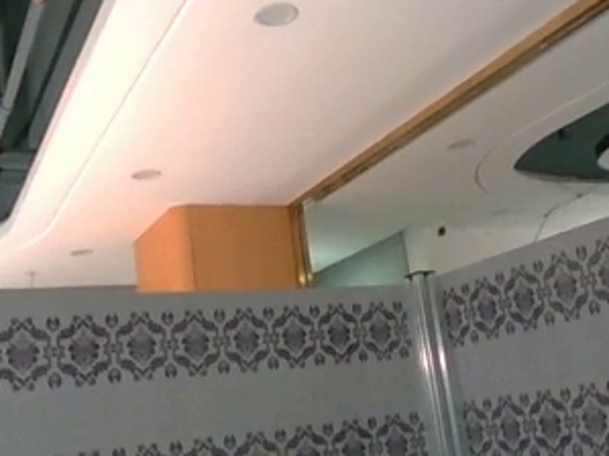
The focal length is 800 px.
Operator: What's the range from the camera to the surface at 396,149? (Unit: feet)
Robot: 12.2 ft
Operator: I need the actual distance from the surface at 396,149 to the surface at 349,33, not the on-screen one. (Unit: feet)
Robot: 3.7 ft
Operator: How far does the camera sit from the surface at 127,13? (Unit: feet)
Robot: 7.6 ft
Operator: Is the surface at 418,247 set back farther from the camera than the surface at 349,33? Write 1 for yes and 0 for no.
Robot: 1
